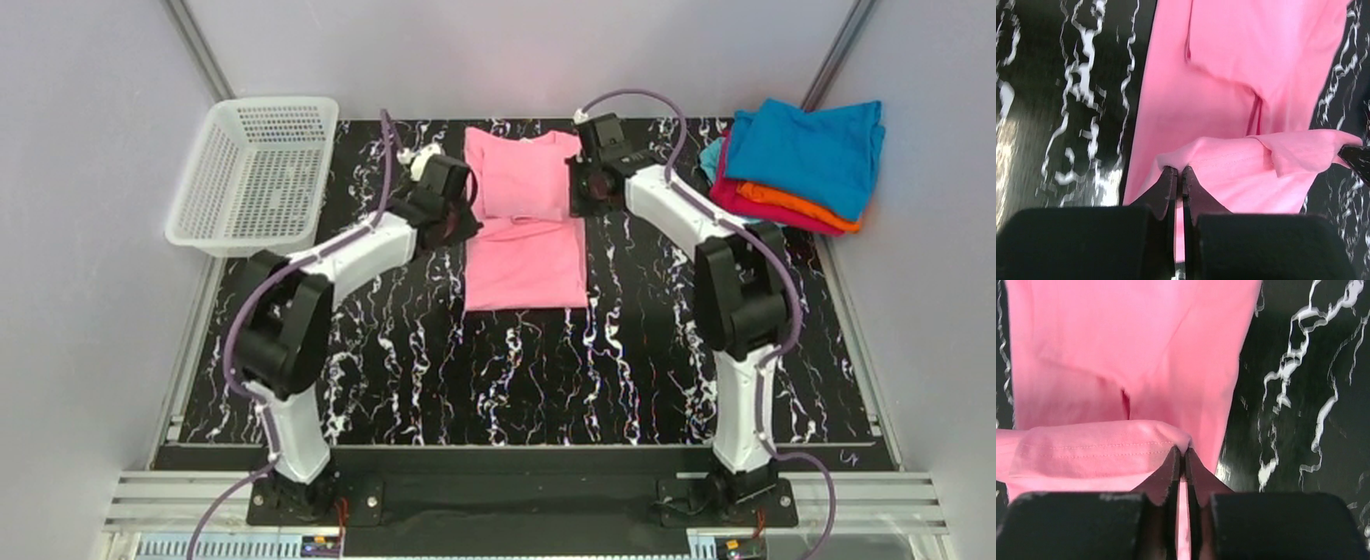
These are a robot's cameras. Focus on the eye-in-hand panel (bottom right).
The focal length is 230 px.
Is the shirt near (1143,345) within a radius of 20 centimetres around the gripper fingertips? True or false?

true

